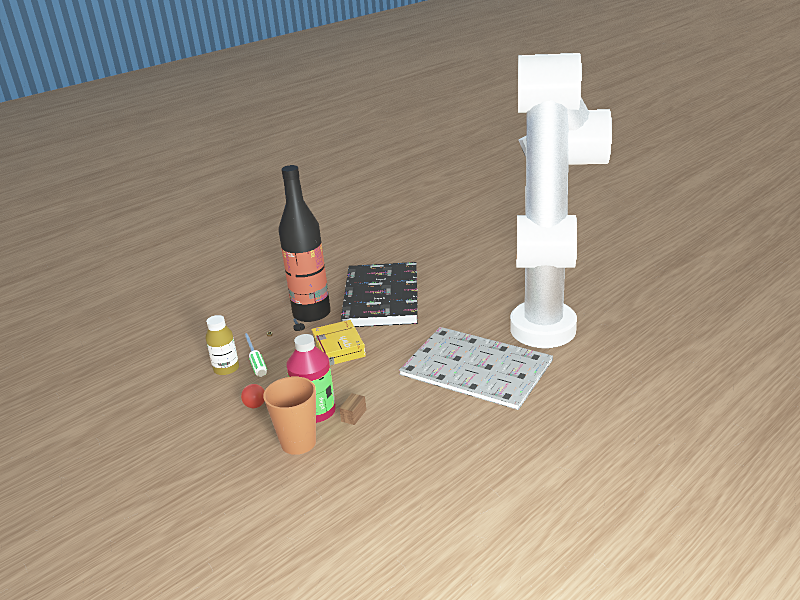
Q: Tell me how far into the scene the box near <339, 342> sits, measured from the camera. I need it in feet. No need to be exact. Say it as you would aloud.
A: four feet
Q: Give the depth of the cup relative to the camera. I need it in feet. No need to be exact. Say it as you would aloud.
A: four feet
